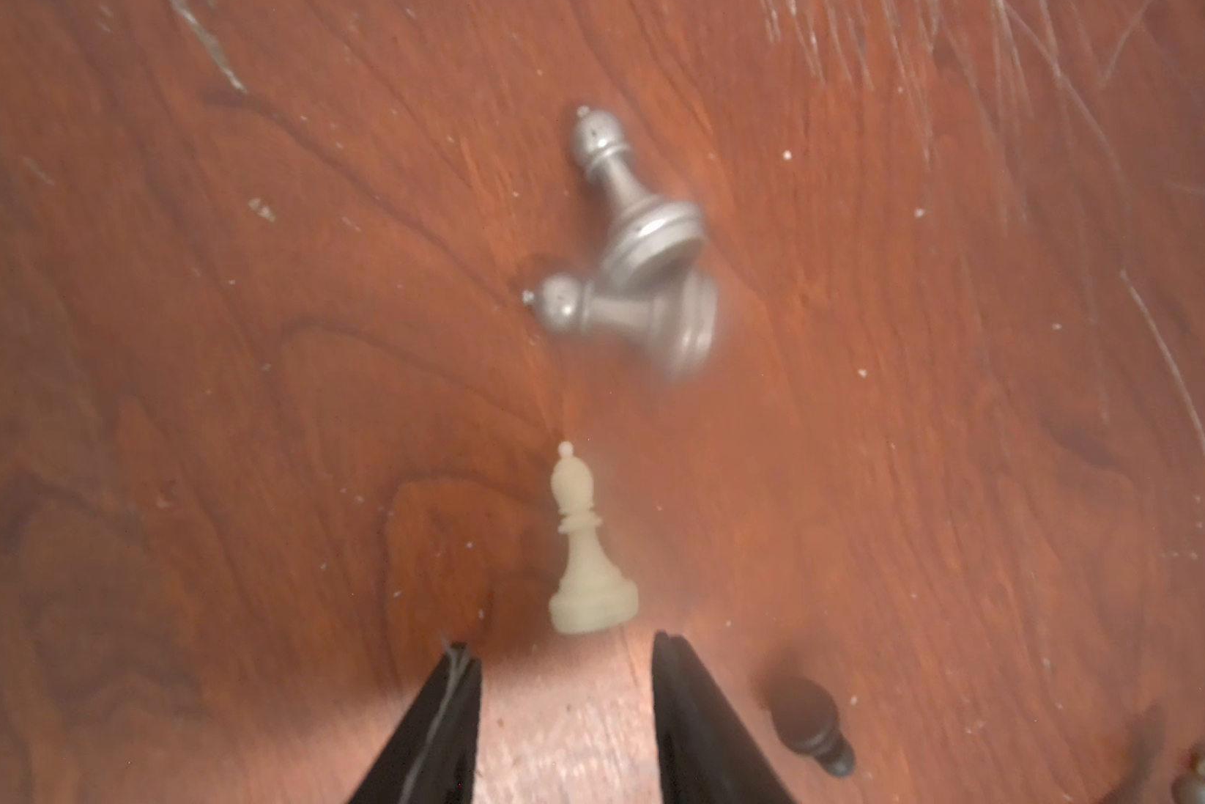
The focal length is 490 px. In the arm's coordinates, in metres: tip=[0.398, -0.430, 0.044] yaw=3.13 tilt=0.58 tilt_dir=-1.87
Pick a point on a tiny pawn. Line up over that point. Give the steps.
Tiny pawn: at (810, 725)
Going straight down, the gripper lands at: (562, 621)
Error right in the image ≈ 0.068 m
Error up in the image ≈ -0.034 m
Image right, in the arm's axes = (cos(yaw), sin(yaw)) = (cos(3.13), sin(3.13)) = (-1.000, 0.012)
Image up, in the arm's axes = (-sin(yaw), cos(yaw)) = (-0.012, -1.000)
Move = error right × image right + error up × image up = 0.068 × (-1.000, 0.012) + (-0.034) × (-0.012, -1.000) = (-0.068, 0.035) m
New position = tip + move = (0.398, -0.430) + (-0.068, 0.035) = (0.330, -0.395) m
Length of the move = √((-0.068)² + 0.035²) = 0.076 m
Lined up before moving (within 0.02 m)? 0.076 ≥ 0.02, so no
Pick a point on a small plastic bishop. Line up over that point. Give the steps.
Small plastic bishop: at (583, 549)
Going straight down, the gripper lands at: (562, 621)
Error right in the image ≈ 0.006 m
Error up in the image ≈ 0.013 m
Image right, in the arm's axes = (cos(yaw), sin(yaw)) = (cos(3.13), sin(3.13)) = (-1.000, 0.012)
Image up, in the arm's axes = (-sin(yaw), cos(yaw)) = (-0.012, -1.000)
Move = error right × image right + error up × image up = 0.006 × (-1.000, 0.012) + 0.013 × (-0.012, -1.000) = (-0.006, -0.013) m
New position = tip + move = (0.398, -0.430) + (-0.006, -0.013) = (0.392, -0.443) m
Length of the move = √((-0.006)² + (-0.013)²) = 0.014 m
Lined up before moving (within 0.02 m)? 0.014 < 0.02, so yes
